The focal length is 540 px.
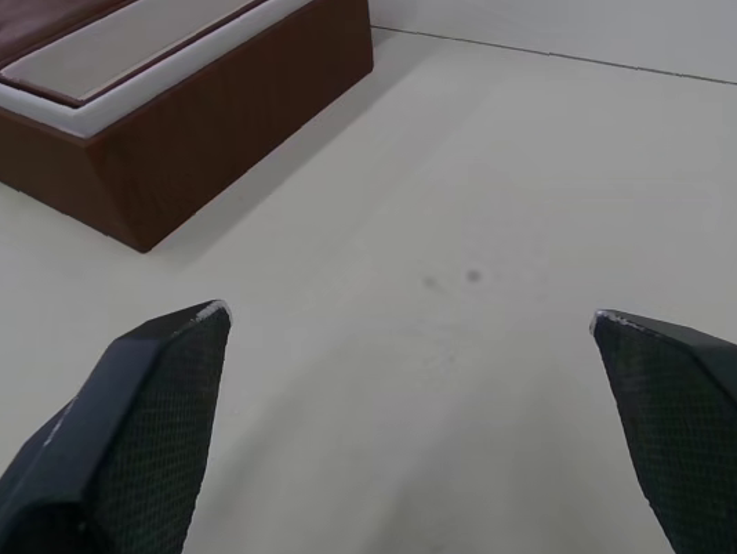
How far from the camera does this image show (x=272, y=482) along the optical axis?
13.8cm

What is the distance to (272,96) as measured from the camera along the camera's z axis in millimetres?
240

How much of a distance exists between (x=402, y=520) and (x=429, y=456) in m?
0.017

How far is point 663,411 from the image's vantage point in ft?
0.261

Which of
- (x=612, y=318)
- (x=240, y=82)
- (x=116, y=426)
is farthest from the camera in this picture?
(x=240, y=82)

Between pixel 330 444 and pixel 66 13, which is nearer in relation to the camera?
pixel 330 444

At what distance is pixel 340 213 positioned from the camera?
21.5 centimetres

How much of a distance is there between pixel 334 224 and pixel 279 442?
9.3 centimetres

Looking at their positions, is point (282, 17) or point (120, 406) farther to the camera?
point (282, 17)

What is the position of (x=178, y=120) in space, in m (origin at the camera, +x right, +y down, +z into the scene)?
(-0.072, -0.059, 0.204)

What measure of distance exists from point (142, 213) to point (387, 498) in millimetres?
140

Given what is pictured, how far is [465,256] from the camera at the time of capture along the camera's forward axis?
18.9 centimetres

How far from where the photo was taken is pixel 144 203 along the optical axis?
8.00 inches

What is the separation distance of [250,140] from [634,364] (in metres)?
0.194

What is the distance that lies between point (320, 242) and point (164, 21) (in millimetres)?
138

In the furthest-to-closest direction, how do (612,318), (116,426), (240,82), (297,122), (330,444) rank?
(297,122) > (240,82) > (330,444) > (612,318) > (116,426)

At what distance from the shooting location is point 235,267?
201mm

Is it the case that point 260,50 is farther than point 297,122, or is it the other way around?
point 297,122

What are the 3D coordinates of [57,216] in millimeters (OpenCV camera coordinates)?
(-138, -27, 236)

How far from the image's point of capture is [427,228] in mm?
202

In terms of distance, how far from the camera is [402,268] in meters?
0.188

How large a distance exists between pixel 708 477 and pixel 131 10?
0.900 feet

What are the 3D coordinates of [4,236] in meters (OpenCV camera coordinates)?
(-0.157, -0.017, 0.230)
